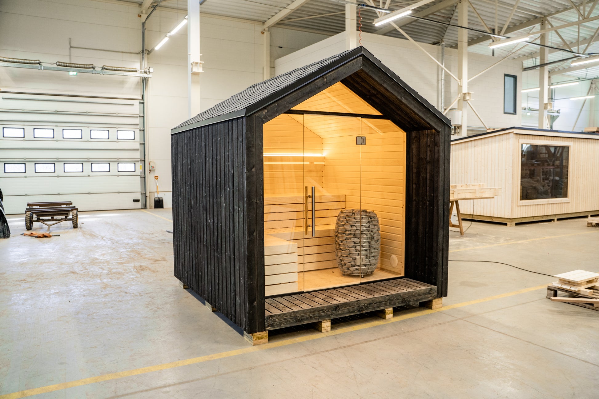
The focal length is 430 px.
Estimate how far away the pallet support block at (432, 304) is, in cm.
585.5
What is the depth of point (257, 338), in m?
4.637
